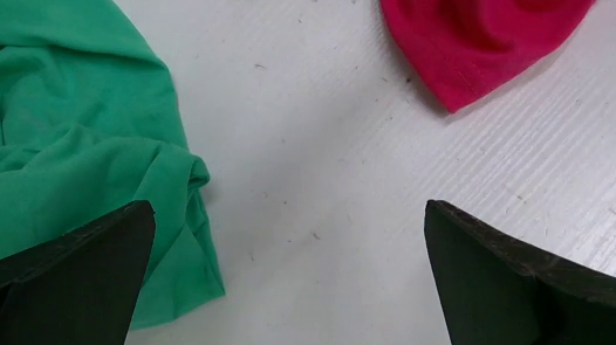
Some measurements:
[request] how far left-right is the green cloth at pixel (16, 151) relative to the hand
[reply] Estimate: 4.7 inches left.
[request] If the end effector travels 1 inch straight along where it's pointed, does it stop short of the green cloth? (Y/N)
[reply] Y.
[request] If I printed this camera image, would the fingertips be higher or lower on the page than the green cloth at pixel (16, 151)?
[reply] The fingertips are lower in the camera image.
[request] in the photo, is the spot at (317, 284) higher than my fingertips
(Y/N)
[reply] N.
